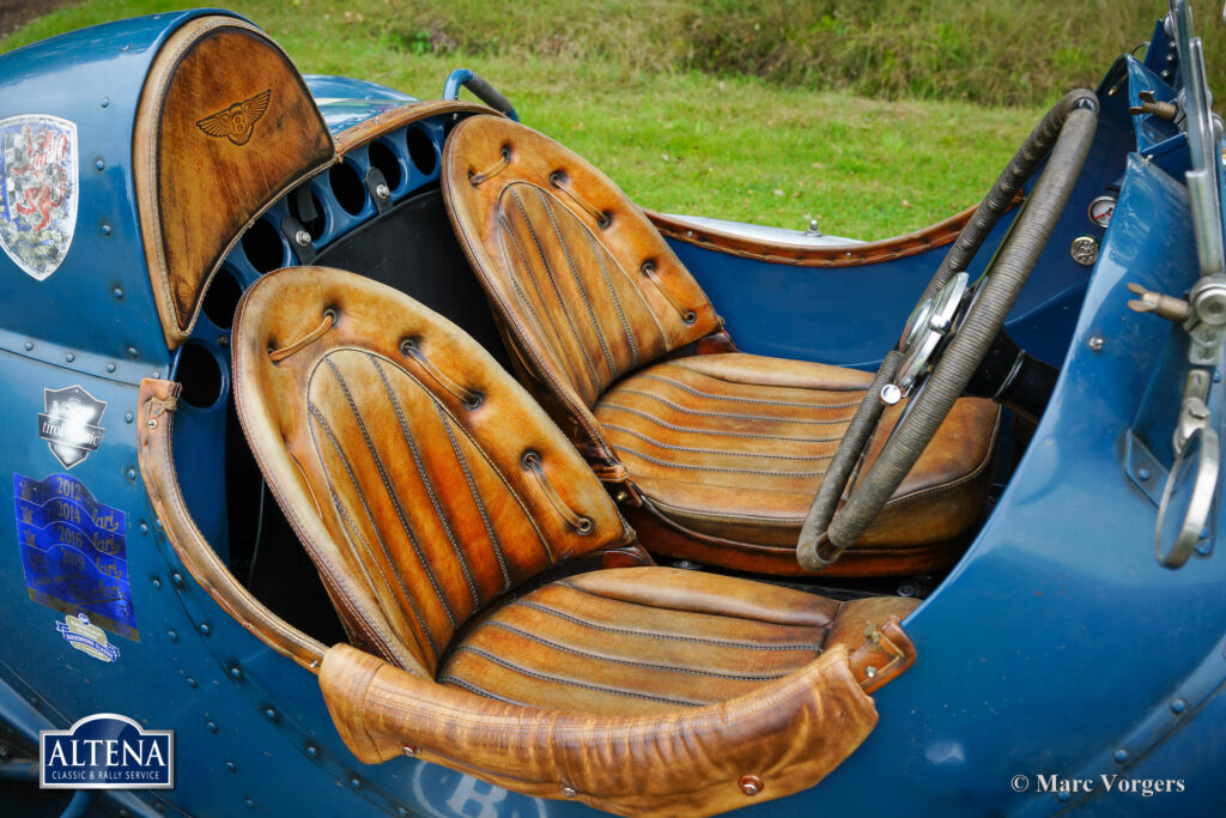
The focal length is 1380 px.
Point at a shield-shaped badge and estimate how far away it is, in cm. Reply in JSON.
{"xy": [71, 423], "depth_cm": 158.4}
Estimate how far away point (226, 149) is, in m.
1.631
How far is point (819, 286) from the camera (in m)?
2.367
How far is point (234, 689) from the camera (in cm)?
156.3
